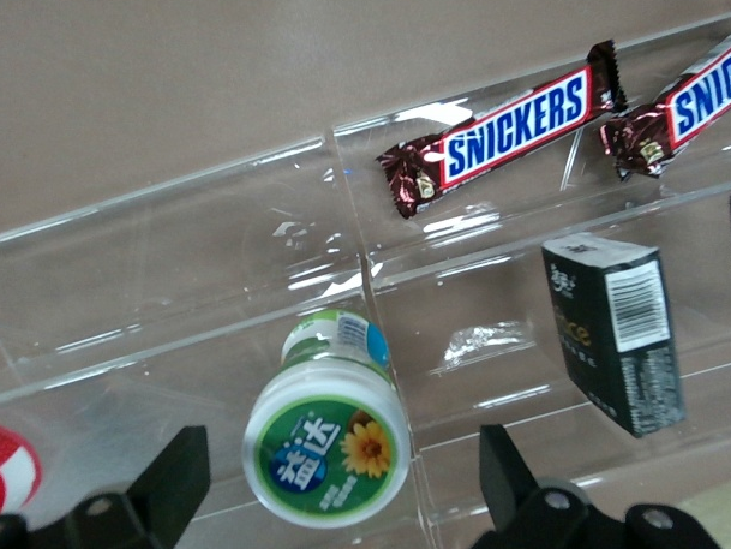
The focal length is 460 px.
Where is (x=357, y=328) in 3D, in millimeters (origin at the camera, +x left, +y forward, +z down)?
(4, 207, 24)

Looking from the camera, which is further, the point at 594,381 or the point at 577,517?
the point at 594,381

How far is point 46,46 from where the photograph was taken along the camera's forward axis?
11.11 inches

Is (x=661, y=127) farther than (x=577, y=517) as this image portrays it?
Yes

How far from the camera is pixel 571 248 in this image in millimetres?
199

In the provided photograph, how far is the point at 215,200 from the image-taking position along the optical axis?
300mm

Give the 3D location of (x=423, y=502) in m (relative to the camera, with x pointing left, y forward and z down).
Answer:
(-0.042, 0.339, 0.168)

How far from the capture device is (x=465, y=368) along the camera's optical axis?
0.320 meters

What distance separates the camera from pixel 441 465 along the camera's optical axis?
0.334 meters

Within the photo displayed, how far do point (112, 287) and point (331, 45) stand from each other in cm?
21.2

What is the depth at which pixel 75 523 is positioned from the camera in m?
0.093

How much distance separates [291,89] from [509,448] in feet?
0.813

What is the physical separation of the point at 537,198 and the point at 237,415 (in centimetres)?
25.2

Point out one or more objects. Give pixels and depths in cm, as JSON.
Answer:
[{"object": "green gum", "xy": [329, 433], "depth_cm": 14.7}]

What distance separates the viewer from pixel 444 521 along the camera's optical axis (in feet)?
1.120

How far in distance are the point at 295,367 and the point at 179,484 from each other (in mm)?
52

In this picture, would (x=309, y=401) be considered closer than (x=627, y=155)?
Yes

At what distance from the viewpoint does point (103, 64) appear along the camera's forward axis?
0.284 metres
